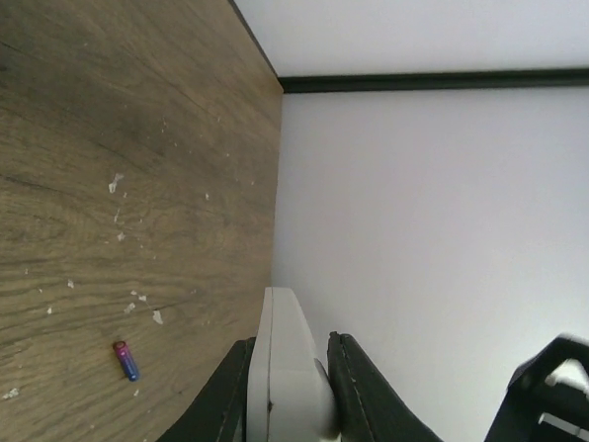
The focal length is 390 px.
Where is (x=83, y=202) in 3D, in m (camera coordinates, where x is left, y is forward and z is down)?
(0.158, 0.287, -0.014)

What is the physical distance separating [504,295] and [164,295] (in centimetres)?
64.2

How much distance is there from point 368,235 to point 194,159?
0.456 meters

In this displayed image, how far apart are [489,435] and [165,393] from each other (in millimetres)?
320

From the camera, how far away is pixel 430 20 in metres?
0.611

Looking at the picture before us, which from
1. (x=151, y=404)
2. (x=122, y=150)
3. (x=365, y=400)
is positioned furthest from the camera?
(x=151, y=404)

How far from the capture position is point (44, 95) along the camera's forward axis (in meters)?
0.250

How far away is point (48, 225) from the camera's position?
25.7 cm

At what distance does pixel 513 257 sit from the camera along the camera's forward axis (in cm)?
74.7

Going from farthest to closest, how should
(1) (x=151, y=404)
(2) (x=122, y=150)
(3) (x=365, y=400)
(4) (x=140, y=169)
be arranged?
(1) (x=151, y=404) > (4) (x=140, y=169) > (2) (x=122, y=150) > (3) (x=365, y=400)

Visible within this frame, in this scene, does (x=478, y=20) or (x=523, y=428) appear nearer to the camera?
(x=523, y=428)

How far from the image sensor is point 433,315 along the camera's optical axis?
0.768 m

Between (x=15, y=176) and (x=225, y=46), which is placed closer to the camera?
(x=15, y=176)

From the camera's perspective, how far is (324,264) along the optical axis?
0.819 meters

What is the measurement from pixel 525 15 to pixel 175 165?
568mm

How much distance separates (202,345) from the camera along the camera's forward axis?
49.8 centimetres

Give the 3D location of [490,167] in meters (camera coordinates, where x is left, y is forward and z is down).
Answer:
(-0.390, 0.769, -0.106)

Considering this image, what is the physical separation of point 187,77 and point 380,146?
49.1cm

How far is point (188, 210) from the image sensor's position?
0.446 metres

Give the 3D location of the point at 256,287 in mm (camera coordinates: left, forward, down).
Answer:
(70, 707, 121)

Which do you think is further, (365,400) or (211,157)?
(211,157)

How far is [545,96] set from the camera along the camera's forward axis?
760mm

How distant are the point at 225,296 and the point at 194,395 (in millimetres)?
139
